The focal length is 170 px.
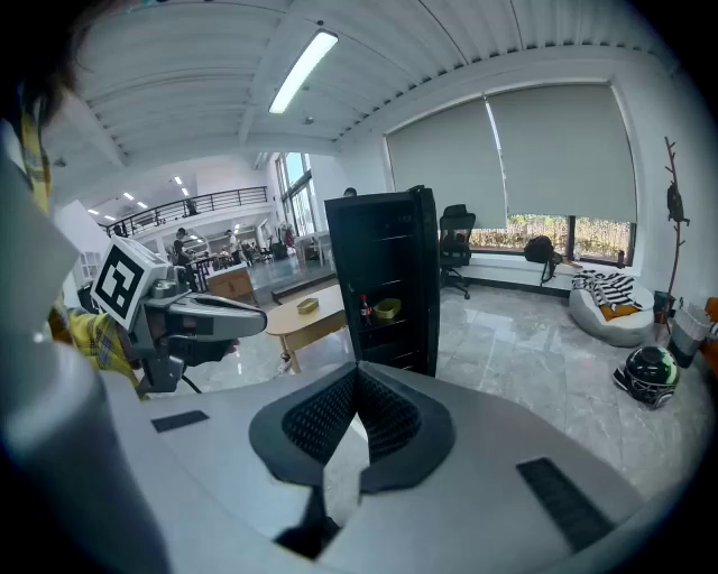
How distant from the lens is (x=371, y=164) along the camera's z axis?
2.714 m

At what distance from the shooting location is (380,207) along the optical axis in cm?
64.9

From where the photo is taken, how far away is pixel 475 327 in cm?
131.4

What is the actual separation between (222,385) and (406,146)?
375.5 cm

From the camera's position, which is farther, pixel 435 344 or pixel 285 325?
pixel 285 325

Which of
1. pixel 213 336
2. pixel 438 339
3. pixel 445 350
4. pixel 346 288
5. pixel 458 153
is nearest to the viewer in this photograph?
pixel 213 336

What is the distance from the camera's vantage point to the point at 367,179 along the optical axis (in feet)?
9.467

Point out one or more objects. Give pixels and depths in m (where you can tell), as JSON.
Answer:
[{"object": "yellow container", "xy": [388, 309]}, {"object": "small red bottle", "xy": [365, 309], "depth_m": 0.789}]

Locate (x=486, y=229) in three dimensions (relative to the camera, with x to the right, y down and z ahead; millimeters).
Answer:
(1685, -743, 1923)

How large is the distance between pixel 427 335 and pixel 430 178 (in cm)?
241.3

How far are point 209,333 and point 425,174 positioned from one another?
114.77 inches

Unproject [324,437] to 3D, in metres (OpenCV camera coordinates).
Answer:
(-0.019, 0.082, 0.072)

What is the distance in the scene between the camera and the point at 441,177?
2055 millimetres

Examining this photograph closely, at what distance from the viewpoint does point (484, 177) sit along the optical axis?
1669mm

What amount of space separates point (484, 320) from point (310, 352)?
5.231 ft

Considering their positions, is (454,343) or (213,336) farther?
(454,343)

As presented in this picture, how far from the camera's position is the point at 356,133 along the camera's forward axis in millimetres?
2676

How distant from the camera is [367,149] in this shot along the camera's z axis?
2.666 m
